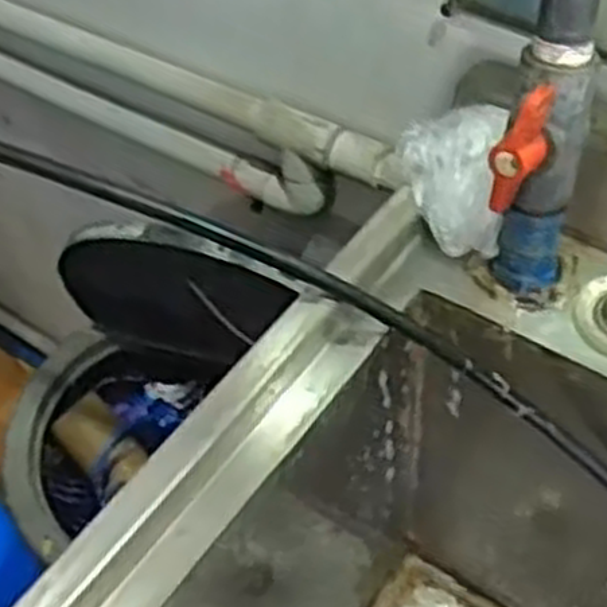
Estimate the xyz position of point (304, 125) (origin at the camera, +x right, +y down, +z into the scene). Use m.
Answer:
(0.001, -0.163, 0.941)

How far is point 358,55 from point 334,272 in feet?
0.88

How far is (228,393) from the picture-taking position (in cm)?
62.5

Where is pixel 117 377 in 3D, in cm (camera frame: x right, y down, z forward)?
(-20.1, 8.0, 113.3)

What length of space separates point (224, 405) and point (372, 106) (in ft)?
1.23

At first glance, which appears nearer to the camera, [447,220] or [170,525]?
[170,525]

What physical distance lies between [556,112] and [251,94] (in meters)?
0.44

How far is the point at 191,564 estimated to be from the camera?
59.4 centimetres

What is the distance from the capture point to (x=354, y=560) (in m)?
0.96

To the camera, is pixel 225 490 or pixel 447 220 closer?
pixel 225 490

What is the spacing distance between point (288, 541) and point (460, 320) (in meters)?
0.35

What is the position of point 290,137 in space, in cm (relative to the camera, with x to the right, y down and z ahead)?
(-1.2, -15.3, 95.2)

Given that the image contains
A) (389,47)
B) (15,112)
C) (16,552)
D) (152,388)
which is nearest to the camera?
(16,552)

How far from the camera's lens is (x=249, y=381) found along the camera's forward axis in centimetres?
63.6

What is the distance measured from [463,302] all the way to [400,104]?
9.04 inches

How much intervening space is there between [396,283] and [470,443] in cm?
34.9

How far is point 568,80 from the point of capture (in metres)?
0.60

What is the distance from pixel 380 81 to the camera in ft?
2.85

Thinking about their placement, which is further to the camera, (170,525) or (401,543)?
(401,543)

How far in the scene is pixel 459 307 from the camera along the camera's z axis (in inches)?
28.76

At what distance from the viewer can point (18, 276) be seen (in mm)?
1844

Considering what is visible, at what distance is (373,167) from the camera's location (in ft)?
2.97

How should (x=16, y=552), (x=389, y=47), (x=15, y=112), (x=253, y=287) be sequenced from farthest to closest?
(x=15, y=112) → (x=253, y=287) → (x=389, y=47) → (x=16, y=552)
